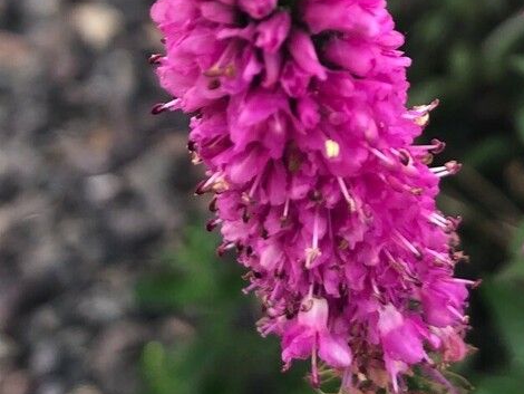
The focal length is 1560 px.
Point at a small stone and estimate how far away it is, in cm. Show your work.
Location: (96, 23)
Edges: (70, 12), (118, 31)
Span in pixels = sqrt((118 - 70)**2 + (31 - 12)**2) = 52 px
Physical span ~ 1.8 cm
Depth = focal length * physical span / span in pixels = 1560 * 1.8 / 52 = 54.0 cm
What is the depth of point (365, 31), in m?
0.205
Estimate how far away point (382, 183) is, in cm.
21.2
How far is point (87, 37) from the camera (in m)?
0.529
